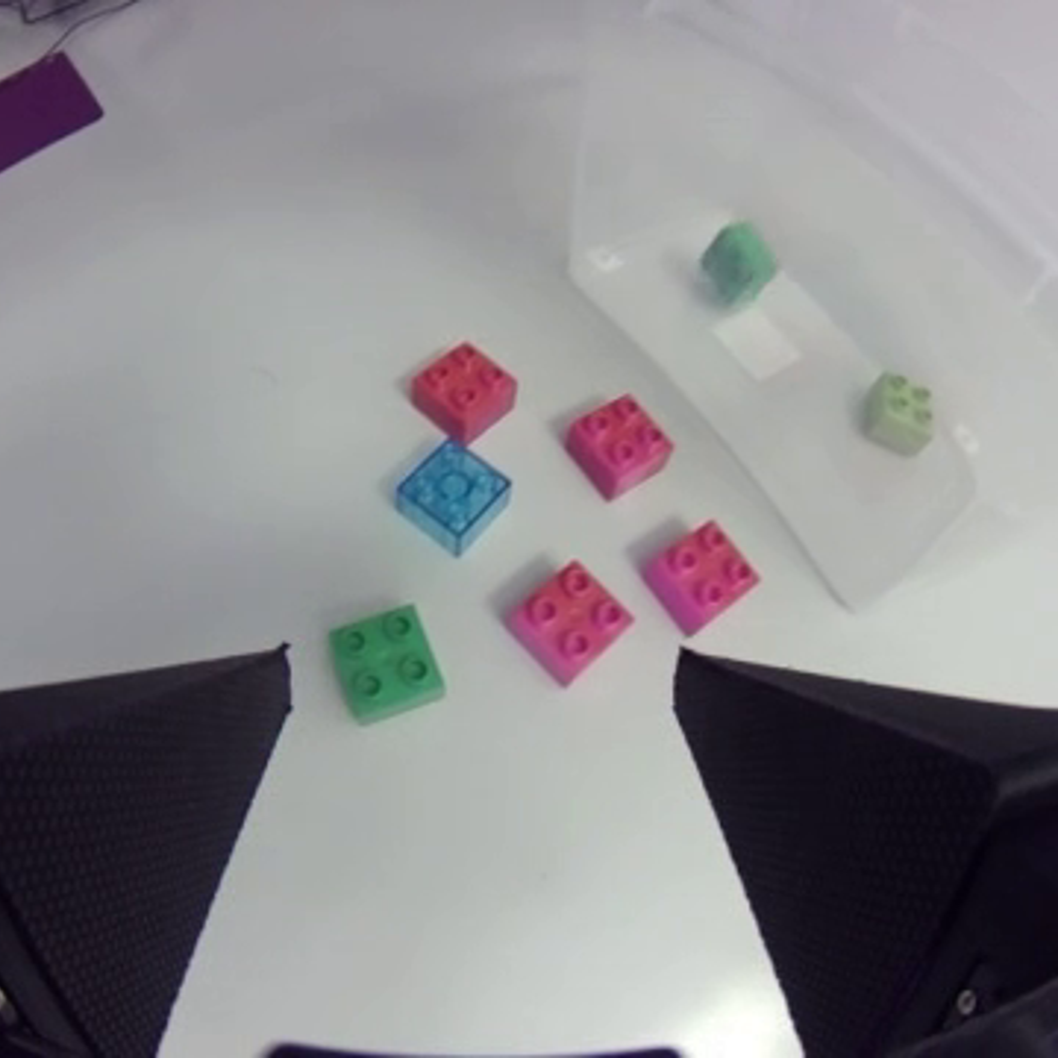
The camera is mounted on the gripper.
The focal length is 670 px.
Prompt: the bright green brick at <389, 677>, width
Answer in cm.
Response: 3.3

